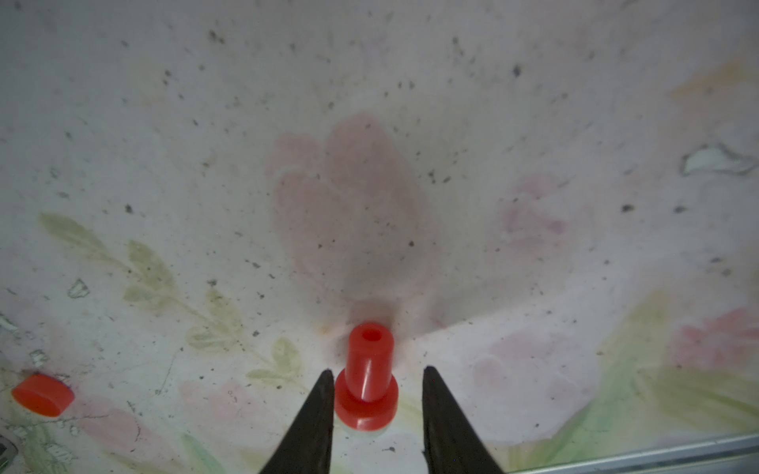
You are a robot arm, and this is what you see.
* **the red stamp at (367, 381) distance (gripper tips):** 0.4 cm
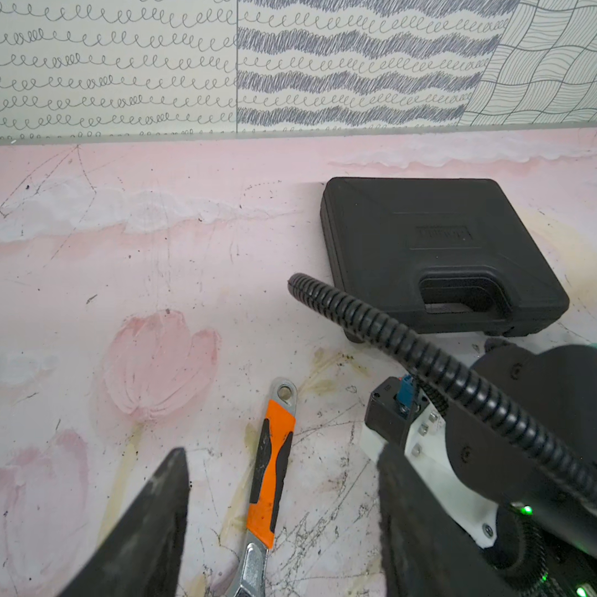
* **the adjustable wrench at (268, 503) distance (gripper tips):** 24.1 cm
